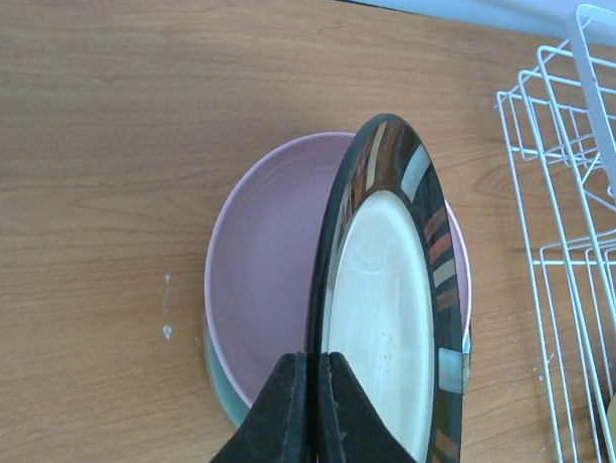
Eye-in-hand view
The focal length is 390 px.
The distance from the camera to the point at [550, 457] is 32.2 cm.
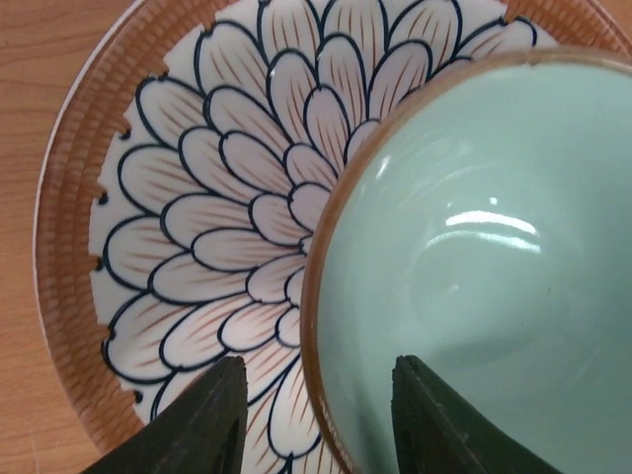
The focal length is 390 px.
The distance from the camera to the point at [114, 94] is 11.3 cm.
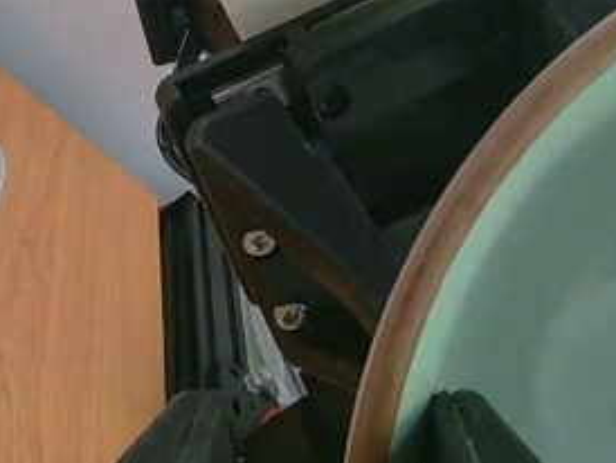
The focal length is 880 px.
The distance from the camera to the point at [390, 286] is 14.7 cm.
